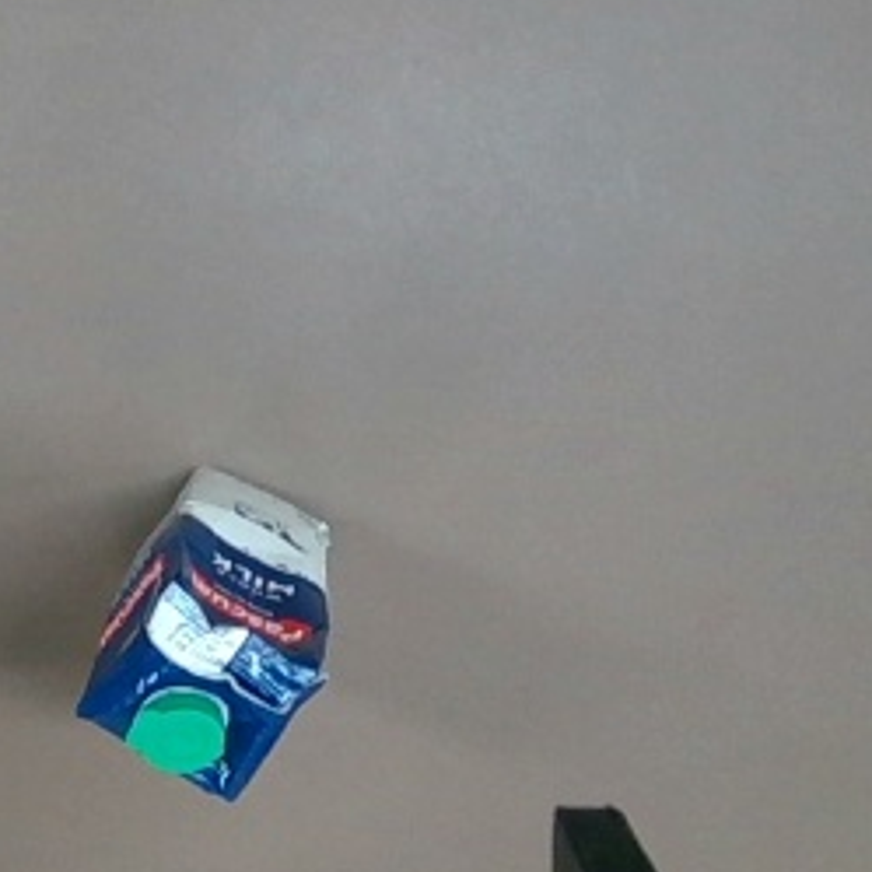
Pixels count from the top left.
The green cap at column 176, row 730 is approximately 34mm in width.
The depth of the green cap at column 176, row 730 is 480mm.
